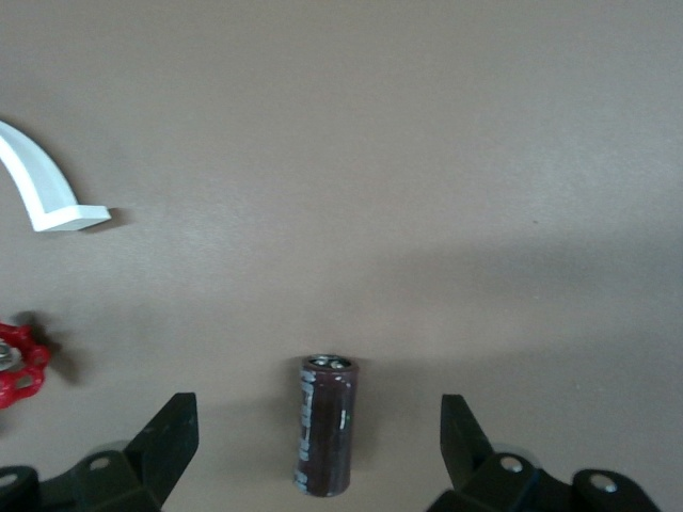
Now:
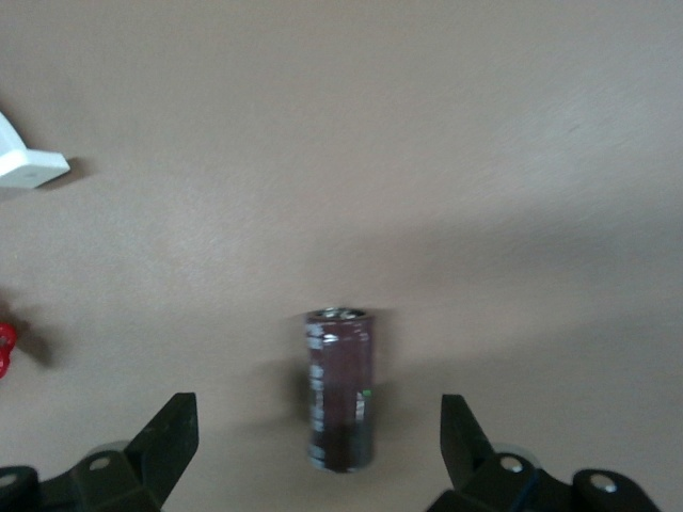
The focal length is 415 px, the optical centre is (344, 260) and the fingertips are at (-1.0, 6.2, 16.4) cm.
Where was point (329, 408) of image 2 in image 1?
[314, 442]
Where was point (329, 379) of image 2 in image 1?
[316, 418]
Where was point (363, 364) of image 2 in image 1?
[346, 408]
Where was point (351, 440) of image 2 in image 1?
[331, 469]
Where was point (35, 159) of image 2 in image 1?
[85, 213]
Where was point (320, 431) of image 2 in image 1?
[305, 460]
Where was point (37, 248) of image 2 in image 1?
[74, 281]
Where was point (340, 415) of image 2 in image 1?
[324, 449]
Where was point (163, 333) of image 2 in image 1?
[177, 363]
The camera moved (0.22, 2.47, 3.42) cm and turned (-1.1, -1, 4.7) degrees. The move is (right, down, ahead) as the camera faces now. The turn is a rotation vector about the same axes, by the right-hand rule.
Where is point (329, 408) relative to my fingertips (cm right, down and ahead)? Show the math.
In image 1: (314, 442)
Lens distortion: small
With the camera's turn undone = (314, 442) rotated by (1.1, 1, -4.7) degrees = (336, 434)
Disparity in y = 434 − 408 = 26 px
Pixels from centre = 434 − 260 = 174 px
Depth = (focal length × move down − pixels from centre × move ahead) / disparity = (415 × 2.47 − 174 × 3.42) / 26 = (1025.05 − 595.08) / 26 = 429.97 / 26 = 16.5 cm
Right of the camera = (x − centre x) × depth / focal length = (329 − 344) × 16.5 / 415 = -0.6 cm
Down from the camera = (y − centre y) × depth / focal length = (408 − 260) × 16.5 / 415 = 5.9 cm
From the fingertips = (right, down, depth) − fingertips = (-0.6, 5.9, 16.5) − (-1.0, 6.2, 16.4) = (0.4, -0.3, 0.1) cm
Between the fingers? yes
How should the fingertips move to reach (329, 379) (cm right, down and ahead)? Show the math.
In image 1: (316, 418)
Lens distortion: small
With the camera's turn undone = (316, 418) rotated by (1.1, 1, -4.7) degrees = (336, 410)
Disparity in y = 410 − 379 = 31 px
Pixels from centre = 410 − 260 = 150 px
Depth = (focal length × move down − pixels from centre × move ahead) / disparity = (415 × 2.47 − 150 × 3.42) / 31 = (1025.05 − 513) / 31 = 512.05 / 31 = 16.5 cm
Right of the camera = (x − centre x) × depth / focal length = (329 − 344) × 16.5 / 415 = -0.6 cm
Down from the camera = (y − centre y) × depth / focal length = (379 − 260) × 16.5 / 415 = 4.7 cm
From the fingertips = (right, down, depth) − fingertips = (-0.6, 4.7, 16.5) − (-1.0, 6.2, 16.4) = (0.4, -1.5, 0.1) cm
Between the fingers? maybe
